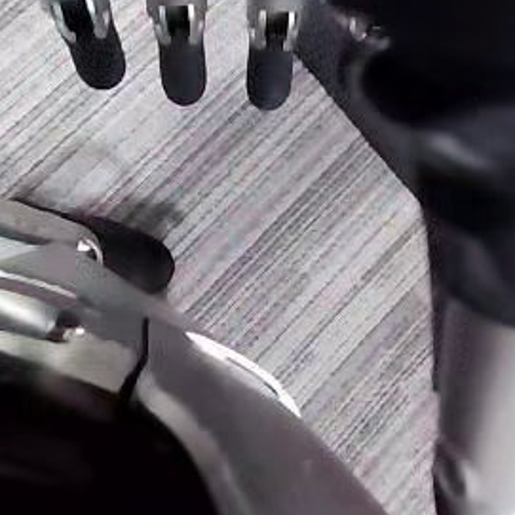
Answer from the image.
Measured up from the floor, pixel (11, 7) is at 0.0 inches.
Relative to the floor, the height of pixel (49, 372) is 16.9 inches.
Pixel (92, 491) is 18.3 inches above the floor.
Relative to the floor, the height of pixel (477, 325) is 19.9 inches.
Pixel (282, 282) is 0.0 inches above the floor.
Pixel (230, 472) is 18.5 inches above the floor.
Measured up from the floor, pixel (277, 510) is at 18.8 inches.
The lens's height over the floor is 22.9 inches.
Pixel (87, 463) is 18.0 inches above the floor.
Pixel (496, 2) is 20.9 inches above the floor.
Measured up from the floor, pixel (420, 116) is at 20.4 inches.
